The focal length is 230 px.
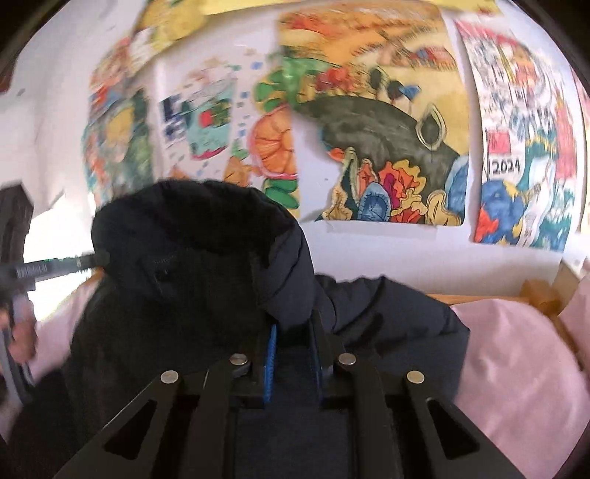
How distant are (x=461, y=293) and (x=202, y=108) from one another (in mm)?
563

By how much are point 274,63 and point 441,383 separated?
434 mm

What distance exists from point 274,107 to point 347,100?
0.11m

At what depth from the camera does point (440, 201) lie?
10.60 inches

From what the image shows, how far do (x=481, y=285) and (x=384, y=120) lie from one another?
317 millimetres

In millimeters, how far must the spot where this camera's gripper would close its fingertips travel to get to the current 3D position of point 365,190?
244

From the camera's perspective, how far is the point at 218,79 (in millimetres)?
278

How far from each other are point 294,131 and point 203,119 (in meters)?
0.17

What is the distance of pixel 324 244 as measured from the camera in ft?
1.21

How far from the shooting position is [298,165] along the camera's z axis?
31.7cm

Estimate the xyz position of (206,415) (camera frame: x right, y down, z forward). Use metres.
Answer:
(-0.023, 0.043, 0.046)

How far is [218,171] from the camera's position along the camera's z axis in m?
0.35

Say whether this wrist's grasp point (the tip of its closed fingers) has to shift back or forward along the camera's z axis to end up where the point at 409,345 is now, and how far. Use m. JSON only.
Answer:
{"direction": "forward", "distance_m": 0.038}

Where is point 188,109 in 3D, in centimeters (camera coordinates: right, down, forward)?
(-18.8, -26.8, 31.7)

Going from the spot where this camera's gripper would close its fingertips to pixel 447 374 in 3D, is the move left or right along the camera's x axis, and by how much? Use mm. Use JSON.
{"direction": "right", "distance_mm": 130}

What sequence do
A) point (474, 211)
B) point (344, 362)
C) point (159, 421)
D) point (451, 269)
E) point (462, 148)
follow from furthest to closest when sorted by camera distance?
point (451, 269) → point (474, 211) → point (462, 148) → point (344, 362) → point (159, 421)

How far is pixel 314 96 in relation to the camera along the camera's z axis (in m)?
0.25

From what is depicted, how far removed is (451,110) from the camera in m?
0.20

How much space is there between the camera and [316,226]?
1.168ft

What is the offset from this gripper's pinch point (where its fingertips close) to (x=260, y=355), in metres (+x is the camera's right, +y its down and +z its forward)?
(-0.012, 0.000, -0.053)

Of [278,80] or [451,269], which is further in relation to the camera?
[451,269]

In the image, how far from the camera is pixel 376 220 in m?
0.32

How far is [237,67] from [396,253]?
399 mm

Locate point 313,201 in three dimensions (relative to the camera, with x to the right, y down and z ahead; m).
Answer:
(0.034, -0.083, 0.338)

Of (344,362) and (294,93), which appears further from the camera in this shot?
(294,93)

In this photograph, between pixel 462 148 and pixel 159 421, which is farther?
pixel 462 148

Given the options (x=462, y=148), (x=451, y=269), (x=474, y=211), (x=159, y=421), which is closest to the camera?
(x=159, y=421)
